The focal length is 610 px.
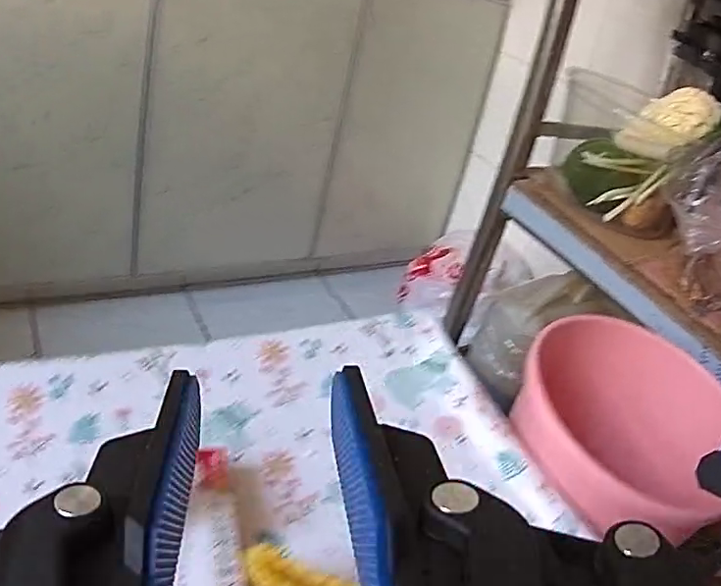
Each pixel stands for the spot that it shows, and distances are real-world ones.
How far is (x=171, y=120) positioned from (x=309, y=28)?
299 mm

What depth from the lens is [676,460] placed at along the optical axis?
51.3 centimetres

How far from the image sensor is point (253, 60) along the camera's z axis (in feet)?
3.26

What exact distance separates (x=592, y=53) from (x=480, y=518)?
1190 mm

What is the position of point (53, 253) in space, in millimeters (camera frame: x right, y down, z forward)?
(-562, -65, 1010)

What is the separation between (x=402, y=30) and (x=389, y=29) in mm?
30

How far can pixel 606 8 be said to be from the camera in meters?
1.01

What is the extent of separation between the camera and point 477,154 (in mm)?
1391

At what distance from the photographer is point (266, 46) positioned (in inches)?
38.91

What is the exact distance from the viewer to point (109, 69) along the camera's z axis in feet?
2.84

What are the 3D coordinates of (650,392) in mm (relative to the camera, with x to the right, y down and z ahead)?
(285, 100, 538)

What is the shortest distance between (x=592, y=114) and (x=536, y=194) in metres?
0.13

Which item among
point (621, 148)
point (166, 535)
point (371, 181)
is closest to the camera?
point (166, 535)

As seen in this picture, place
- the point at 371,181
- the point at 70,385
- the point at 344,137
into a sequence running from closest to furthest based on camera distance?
the point at 70,385
the point at 344,137
the point at 371,181

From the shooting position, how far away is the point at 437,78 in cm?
122.4

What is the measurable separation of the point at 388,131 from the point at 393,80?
0.11m

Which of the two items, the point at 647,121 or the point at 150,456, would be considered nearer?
the point at 150,456

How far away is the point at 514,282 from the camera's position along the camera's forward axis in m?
1.14

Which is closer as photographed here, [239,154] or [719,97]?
[719,97]

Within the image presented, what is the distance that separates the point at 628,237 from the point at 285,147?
68.2 cm

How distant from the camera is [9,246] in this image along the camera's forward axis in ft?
3.13

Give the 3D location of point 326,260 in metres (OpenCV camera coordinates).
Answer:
(-0.079, -0.074, 1.387)
